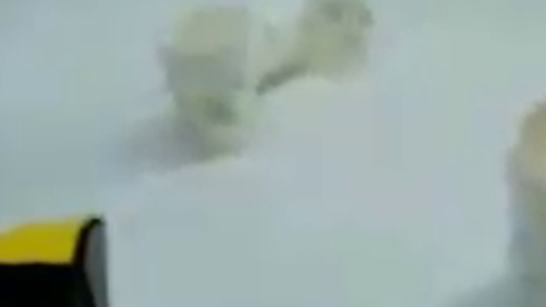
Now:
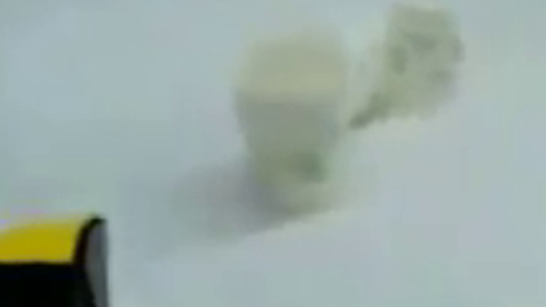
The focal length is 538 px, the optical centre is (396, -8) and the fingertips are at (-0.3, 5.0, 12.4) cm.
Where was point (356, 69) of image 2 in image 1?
[263, 33]
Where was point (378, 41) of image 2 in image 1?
[296, 10]
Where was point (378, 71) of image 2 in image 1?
[292, 37]
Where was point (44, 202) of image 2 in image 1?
[29, 187]
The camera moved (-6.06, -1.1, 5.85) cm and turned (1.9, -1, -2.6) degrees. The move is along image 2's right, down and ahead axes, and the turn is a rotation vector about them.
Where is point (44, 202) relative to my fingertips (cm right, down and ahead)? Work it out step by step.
In image 1: (29, 187)
Lens distortion: too large to triangulate
Depth ≈ 26.0 cm
Right of the camera ≈ -21.7 cm
Down from the camera ≈ 12.9 cm
Offset = (right, down, depth) - fingertips = (-21.7, 12.9, 26.0) - (-0.3, 5.0, 12.4) = (-21.4, 7.9, 13.6) cm
Between the fingers? no
